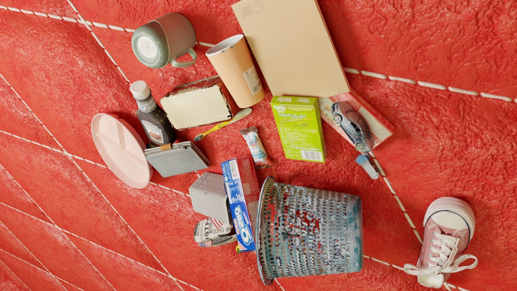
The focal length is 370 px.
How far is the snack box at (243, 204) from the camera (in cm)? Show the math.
Endpoints: (234, 158), (255, 250)
Actual size ≈ 21.2 cm
Size in the image = √((255 - 234)² + (250 - 158)²) = 94 px
Distance from the camera = focal length · actual size / size in the image = 370 · 21.2 / 94 = 83.4 cm
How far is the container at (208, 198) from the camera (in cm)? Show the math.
Endpoints: (210, 172), (221, 222)
Actual size ≈ 12.5 cm
Size in the image = √((221 - 210)² + (222 - 172)²) = 51 px
Distance from the camera = focal length · actual size / size in the image = 370 · 12.5 / 51 = 90.7 cm
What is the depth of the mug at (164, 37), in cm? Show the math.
Endpoints: (131, 40), (196, 40)
Actual size ≈ 12.6 cm
Size in the image = 196 - 131 = 65 px
Distance from the camera = focal length · actual size / size in the image = 370 · 12.6 / 65 = 71.7 cm
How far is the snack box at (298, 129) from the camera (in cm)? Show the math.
Endpoints: (293, 96), (304, 160)
Actual size ≈ 12.7 cm
Size in the image = √((304 - 293)² + (160 - 96)²) = 65 px
Distance from the camera = focal length · actual size / size in the image = 370 · 12.7 / 65 = 72.3 cm
